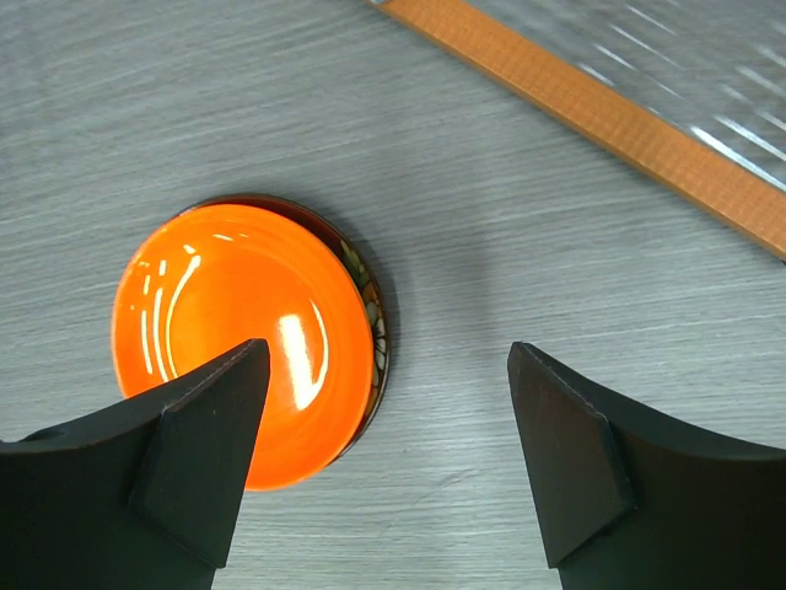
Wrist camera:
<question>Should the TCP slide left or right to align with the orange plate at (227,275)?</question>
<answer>left</answer>
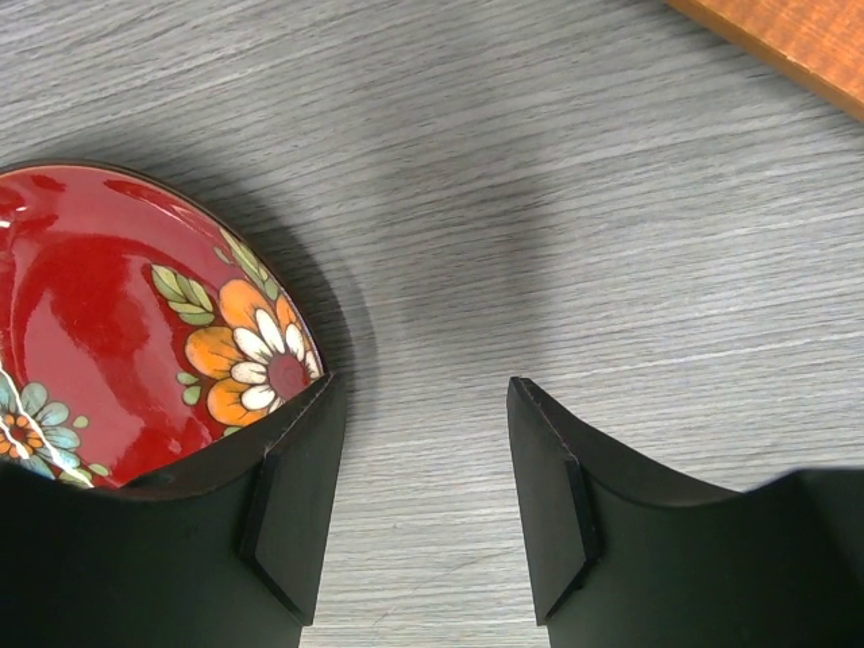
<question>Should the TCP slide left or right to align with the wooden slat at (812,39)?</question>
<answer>right</answer>
